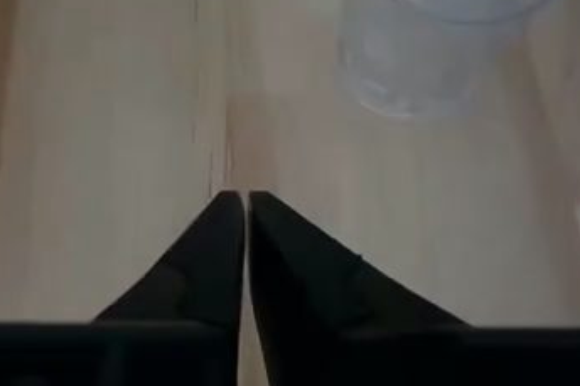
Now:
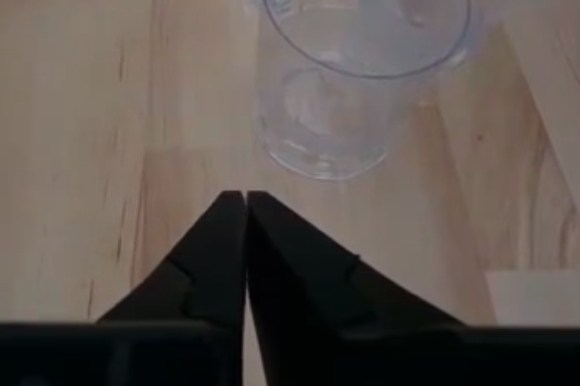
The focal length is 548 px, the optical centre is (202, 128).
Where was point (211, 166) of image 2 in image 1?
[293, 108]
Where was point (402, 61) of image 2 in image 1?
out of view
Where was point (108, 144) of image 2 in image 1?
[191, 92]
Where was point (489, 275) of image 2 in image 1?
[579, 209]
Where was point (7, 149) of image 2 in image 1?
[94, 101]
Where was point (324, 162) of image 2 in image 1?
[407, 101]
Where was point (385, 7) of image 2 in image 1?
out of view
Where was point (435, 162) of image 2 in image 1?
[522, 97]
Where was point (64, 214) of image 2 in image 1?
[155, 162]
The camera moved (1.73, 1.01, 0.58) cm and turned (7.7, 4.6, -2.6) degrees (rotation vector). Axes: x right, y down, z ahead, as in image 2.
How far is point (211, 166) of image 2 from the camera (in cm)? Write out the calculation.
Same point in image 1: (293, 108)
Lens distortion: small
Corrected for the turn = (293, 108) rotated by (-7.7, -4.6, 2.6) degrees = (248, 185)
Shift in x = 248 − 211 = 37 px
Pixels from centre = 248 − 202 = 46 px
Depth = (focal length × move right − pixels from centre × move ahead) ÷ shift = (548 × 1.73 − 46 × 0.58) ÷ 37 = (948.04 − 26.68) ÷ 37 = 921.36 ÷ 37 = 24.9 cm
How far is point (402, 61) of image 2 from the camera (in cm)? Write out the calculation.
Same point in image 1: out of view, so can't triangulate
Depth by eye ≈ 27.5 cm
